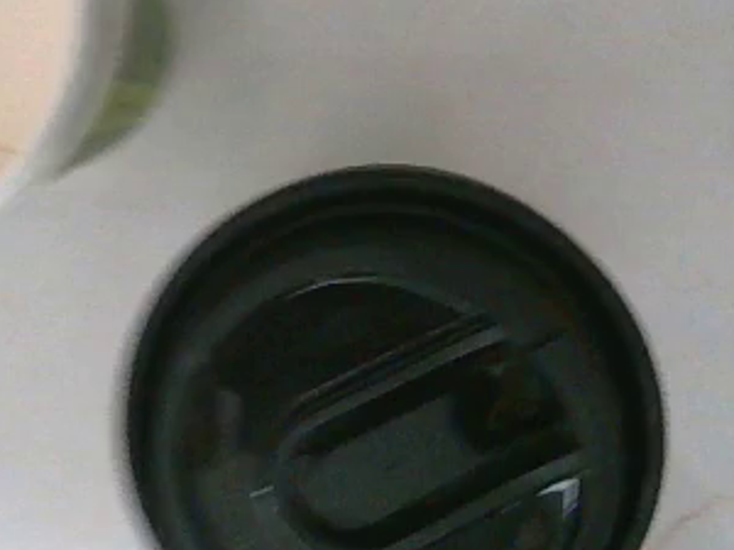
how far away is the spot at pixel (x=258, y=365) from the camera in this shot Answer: That's 0.147 metres.
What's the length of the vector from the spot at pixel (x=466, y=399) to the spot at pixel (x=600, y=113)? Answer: 0.140 metres
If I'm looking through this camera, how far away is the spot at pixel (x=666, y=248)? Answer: The spot at pixel (x=666, y=248) sits about 0.266 metres away.
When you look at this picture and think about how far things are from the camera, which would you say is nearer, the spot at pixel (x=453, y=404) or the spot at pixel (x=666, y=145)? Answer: The spot at pixel (x=453, y=404).
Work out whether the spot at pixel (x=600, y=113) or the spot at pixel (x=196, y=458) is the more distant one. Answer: Farther: the spot at pixel (x=600, y=113)
